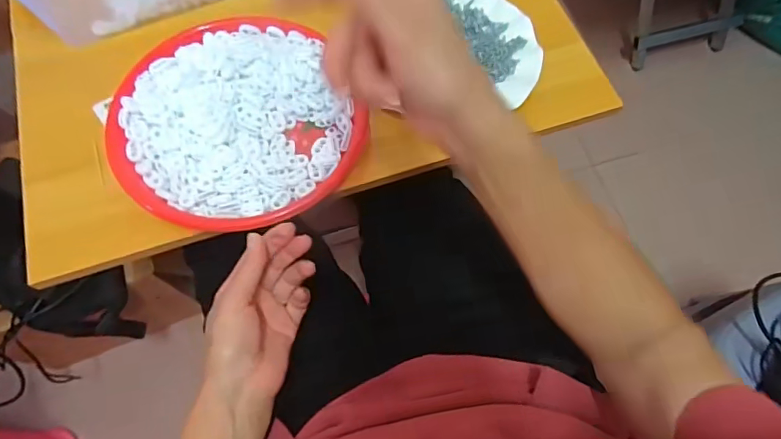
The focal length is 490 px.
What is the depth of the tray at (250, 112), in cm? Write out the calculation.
Edge pixels: (100, 118), (368, 118)
Real size ≈ 26.4 cm
Apparent size = 368 - 100 = 268 px
Distance = focal length · real size / apparent size = 490 · 26.4 / 268 = 48.3 cm
